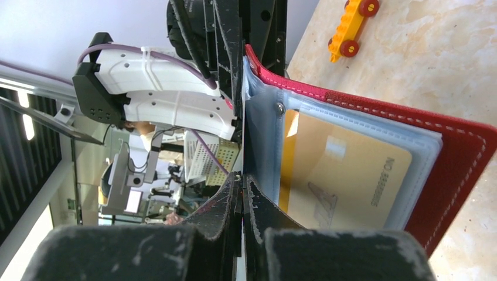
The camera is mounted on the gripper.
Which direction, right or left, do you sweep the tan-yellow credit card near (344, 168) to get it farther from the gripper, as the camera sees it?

right

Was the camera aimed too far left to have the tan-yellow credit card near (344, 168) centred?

yes

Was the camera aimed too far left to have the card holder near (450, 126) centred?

yes

